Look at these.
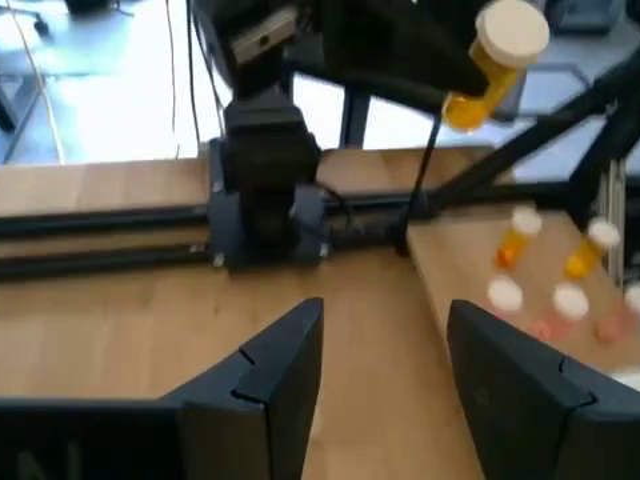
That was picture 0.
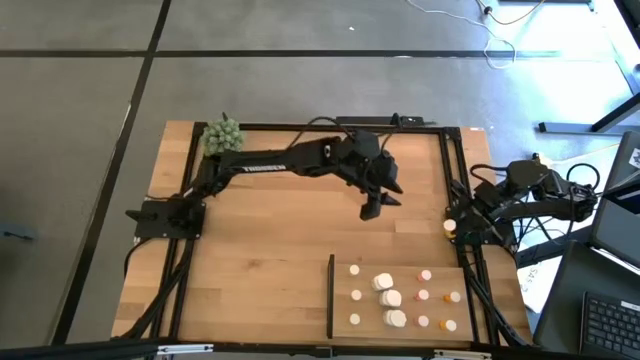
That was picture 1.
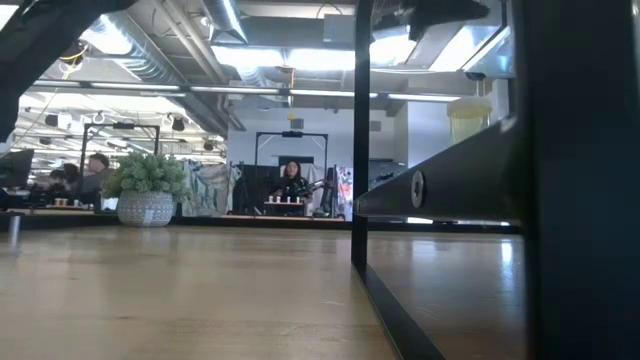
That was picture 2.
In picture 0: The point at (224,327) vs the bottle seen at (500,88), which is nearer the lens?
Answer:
The bottle seen at (500,88)
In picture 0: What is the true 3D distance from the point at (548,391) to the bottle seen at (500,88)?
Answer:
0.163 metres
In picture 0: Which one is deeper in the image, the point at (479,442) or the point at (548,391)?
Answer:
The point at (479,442)
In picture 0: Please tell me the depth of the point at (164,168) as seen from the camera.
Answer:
0.547 metres
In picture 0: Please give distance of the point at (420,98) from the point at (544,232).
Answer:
0.322 metres
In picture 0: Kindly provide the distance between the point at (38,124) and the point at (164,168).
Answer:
1.701 metres
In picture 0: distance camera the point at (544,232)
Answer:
0.457 metres
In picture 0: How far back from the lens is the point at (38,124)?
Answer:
1.876 metres
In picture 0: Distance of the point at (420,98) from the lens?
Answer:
0.210 metres
